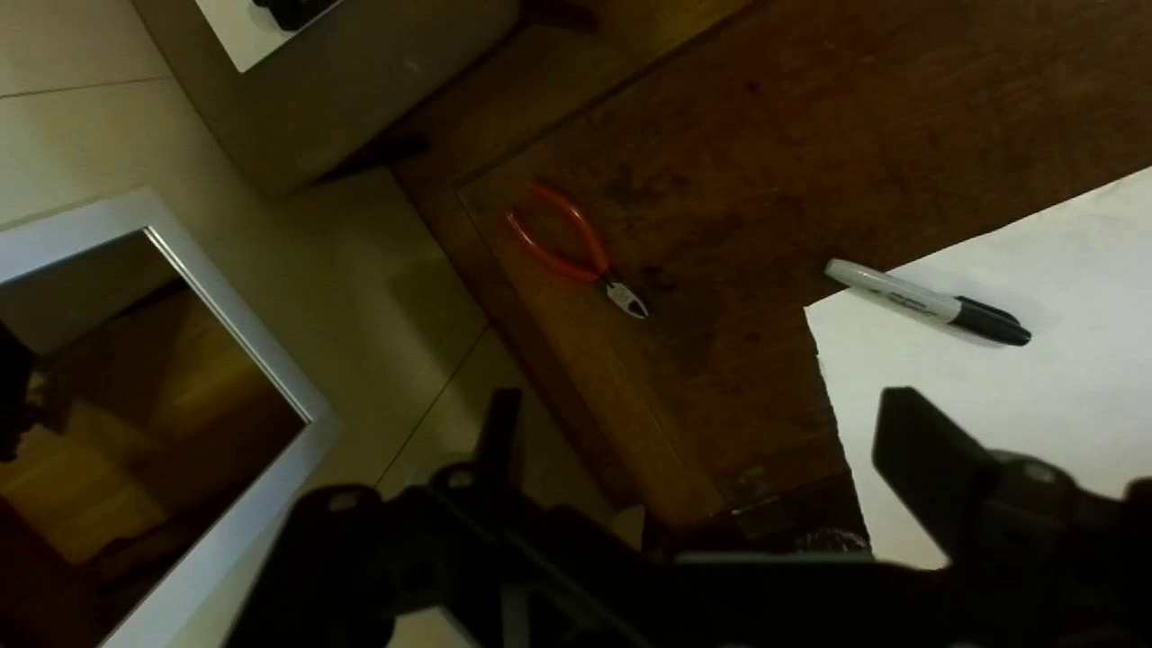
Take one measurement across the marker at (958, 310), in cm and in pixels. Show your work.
Physical size ≈ 13.7 cm
Opposite edges: (828, 263), (1030, 337)
Apparent size = √((1030 − 828)² + (337 − 263)²) = 215 px
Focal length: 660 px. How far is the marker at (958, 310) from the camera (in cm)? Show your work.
Distance from the camera = focal length × physical size / apparent size = 660 × 13.7 / 215 = 42.1 cm
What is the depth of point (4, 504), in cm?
57.6
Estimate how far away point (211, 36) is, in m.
0.787
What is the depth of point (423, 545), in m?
0.112
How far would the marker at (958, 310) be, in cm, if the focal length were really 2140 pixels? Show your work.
Distance from the camera = focal length × physical size / apparent size = 2140 × 13.7 / 215 = 136.4 cm
